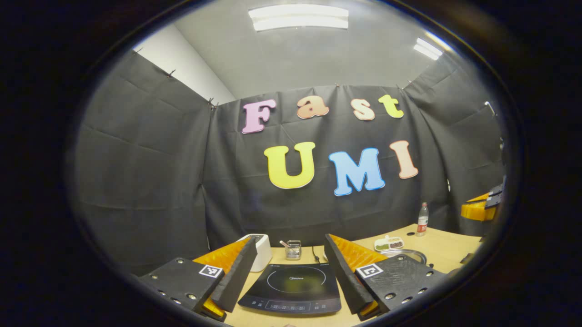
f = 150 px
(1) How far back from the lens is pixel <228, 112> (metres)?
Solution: 1.185
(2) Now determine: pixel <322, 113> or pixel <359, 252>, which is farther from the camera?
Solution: pixel <322, 113>
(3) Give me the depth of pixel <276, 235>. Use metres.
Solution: 0.896
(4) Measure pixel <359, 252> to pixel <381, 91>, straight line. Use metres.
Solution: 1.531
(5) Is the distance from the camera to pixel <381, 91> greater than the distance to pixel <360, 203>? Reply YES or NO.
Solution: YES
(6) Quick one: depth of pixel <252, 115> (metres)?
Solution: 1.143
